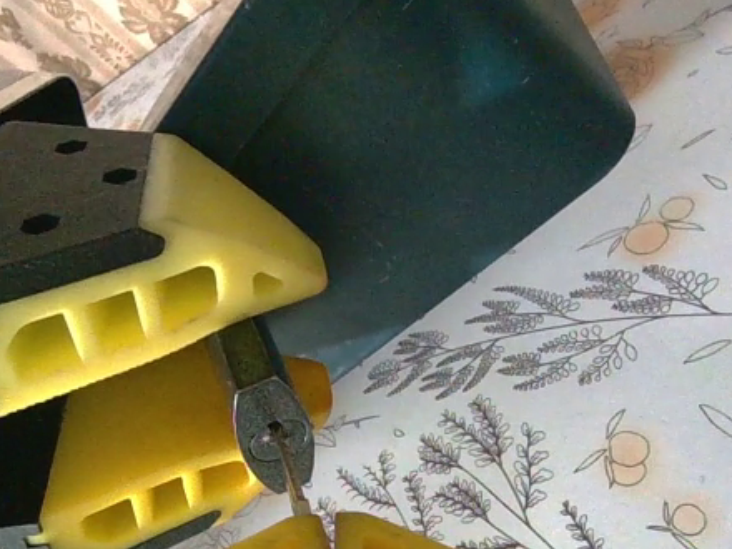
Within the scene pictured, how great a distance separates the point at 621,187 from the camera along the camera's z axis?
20.0 cm

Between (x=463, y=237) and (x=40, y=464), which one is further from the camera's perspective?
(x=463, y=237)

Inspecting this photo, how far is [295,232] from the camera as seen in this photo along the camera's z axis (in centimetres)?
12.8

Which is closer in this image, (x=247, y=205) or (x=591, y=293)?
(x=247, y=205)

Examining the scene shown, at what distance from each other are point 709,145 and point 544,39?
9.6 centimetres

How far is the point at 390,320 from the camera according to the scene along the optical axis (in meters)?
0.16

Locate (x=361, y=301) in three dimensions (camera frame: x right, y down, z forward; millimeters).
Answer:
(-1, 7, 154)

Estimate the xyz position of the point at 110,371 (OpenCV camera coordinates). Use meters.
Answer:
(-0.041, 0.016, 0.100)

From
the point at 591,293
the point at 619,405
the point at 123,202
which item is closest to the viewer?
the point at 123,202

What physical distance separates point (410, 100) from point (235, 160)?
3.5 centimetres

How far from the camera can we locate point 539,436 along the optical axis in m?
0.17

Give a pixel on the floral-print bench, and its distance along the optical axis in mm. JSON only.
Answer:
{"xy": [716, 453], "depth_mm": 147}

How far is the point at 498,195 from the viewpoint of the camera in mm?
135

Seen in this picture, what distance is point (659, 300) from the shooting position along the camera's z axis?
17.4cm

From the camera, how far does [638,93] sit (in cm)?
21.5

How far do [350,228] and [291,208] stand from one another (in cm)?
1.3

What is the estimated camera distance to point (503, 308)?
203mm

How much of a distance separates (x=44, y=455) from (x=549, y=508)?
119mm
